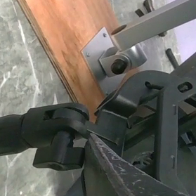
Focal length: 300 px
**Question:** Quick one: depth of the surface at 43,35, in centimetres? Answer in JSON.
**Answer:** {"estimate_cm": 41.9}

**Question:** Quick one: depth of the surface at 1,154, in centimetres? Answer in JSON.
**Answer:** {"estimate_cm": 17.8}

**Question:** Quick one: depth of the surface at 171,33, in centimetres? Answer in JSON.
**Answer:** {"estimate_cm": 90.8}

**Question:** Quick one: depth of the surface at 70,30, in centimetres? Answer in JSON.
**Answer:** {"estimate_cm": 47.2}

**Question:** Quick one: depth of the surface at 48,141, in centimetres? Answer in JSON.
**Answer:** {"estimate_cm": 15.7}

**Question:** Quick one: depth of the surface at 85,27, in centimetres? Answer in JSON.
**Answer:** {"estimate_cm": 51.2}

